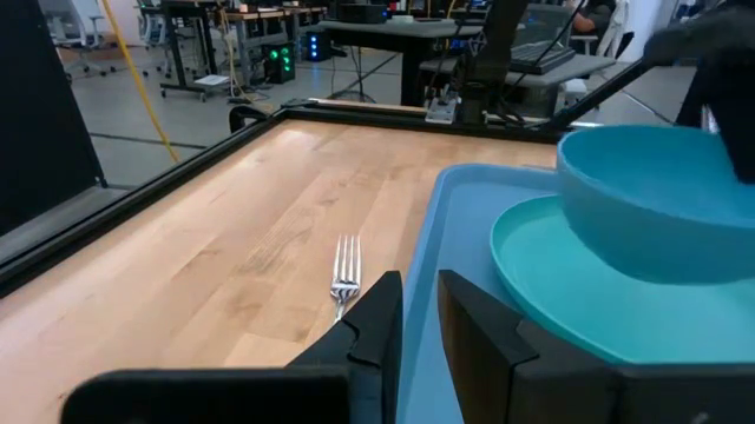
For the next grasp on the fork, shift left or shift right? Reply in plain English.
To line up with the fork, the gripper must shift left.
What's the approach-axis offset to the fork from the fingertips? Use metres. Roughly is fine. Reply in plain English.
Projected onto the approach axis, the distance from the fingertips to the fork comes to 0.22 m.
